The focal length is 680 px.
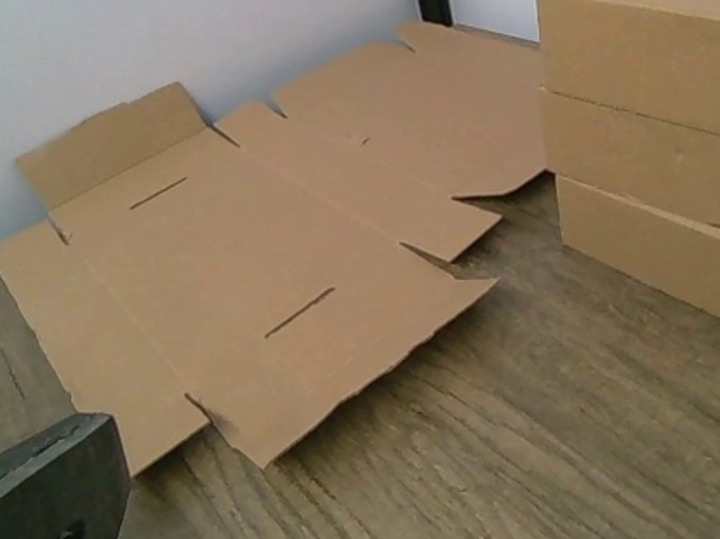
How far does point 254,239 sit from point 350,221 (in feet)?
0.27

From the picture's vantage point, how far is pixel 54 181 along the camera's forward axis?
679mm

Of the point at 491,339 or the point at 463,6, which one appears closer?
the point at 491,339

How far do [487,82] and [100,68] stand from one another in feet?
1.26

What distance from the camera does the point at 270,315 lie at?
491mm

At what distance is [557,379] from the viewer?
38.6 cm

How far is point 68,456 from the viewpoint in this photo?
0.285 ft

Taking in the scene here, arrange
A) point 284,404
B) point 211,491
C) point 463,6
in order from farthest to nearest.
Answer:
1. point 463,6
2. point 284,404
3. point 211,491

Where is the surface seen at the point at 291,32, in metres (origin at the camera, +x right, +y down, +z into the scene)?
(-0.079, -0.274, 0.774)

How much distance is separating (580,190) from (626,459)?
16.7 cm

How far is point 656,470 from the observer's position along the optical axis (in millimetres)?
331

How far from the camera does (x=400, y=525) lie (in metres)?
0.35

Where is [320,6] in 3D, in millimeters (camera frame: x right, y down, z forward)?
(-46, -310, 781)

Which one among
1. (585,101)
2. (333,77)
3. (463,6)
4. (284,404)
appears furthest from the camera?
(463,6)

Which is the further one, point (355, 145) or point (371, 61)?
point (371, 61)

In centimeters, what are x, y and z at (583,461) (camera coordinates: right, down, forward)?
(11.5, 9.8, 34.6)

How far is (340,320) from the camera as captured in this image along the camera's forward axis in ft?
1.54

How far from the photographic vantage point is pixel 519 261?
46.8 centimetres

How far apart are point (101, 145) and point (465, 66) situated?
0.38 metres

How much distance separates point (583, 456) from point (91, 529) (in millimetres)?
301

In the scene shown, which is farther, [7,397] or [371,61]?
[371,61]

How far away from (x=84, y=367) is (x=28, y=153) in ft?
0.91

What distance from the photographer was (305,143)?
662mm
